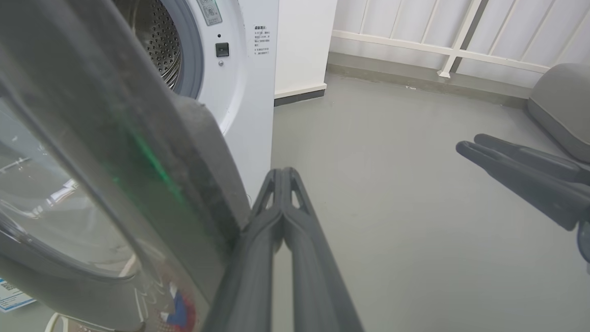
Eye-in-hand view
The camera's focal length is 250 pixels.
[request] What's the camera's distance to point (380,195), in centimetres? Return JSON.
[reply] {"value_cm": 86.3}
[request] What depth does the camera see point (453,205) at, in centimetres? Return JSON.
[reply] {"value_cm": 84.5}
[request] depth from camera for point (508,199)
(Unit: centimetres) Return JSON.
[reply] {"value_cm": 88.2}
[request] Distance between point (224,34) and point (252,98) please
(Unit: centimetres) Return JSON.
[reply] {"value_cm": 12.0}
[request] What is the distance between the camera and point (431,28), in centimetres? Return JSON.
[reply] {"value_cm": 156.0}
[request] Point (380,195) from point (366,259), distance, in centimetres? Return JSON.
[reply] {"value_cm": 25.9}
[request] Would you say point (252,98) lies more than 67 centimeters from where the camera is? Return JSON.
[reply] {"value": false}
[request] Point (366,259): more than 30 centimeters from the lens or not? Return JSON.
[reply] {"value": true}
